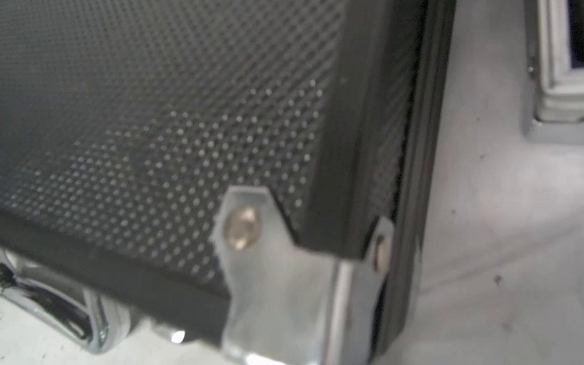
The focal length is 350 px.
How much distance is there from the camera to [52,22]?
0.101m

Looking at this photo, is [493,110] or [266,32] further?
[493,110]

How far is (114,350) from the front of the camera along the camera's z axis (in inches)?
5.89

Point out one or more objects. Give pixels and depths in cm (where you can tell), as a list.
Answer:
- chrome handle [55, 307]: 15.9 cm
- metal corner cap [287, 301]

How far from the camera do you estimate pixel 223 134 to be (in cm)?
6.6

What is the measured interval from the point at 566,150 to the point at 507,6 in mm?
46

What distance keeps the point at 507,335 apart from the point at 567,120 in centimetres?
5.2

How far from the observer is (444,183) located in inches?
3.93

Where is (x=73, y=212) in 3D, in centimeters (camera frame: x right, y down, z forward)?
(-4.8, 0.6, 8.3)

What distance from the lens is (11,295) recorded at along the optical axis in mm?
172

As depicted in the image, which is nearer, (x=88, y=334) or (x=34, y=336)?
(x=88, y=334)

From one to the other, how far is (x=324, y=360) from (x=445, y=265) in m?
0.060

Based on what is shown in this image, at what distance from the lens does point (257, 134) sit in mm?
62

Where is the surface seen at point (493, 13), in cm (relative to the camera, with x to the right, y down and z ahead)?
(6.5, -5.1, 10.2)

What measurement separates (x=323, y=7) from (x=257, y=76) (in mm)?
16

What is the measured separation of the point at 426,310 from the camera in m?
0.096

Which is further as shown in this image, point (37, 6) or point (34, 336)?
point (34, 336)

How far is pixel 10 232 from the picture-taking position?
0.306 feet
